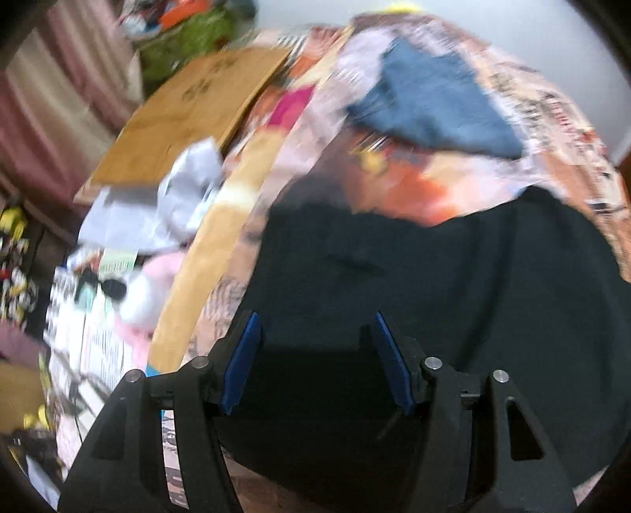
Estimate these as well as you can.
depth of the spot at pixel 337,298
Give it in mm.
Approx. 142 millimeters
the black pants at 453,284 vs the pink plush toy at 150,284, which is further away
The pink plush toy
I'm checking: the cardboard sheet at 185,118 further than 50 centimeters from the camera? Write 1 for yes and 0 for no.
0
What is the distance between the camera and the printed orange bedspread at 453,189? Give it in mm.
Approx. 212 millimeters
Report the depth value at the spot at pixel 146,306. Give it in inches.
Approx. 8.5 inches
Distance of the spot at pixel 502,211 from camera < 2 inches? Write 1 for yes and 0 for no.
0
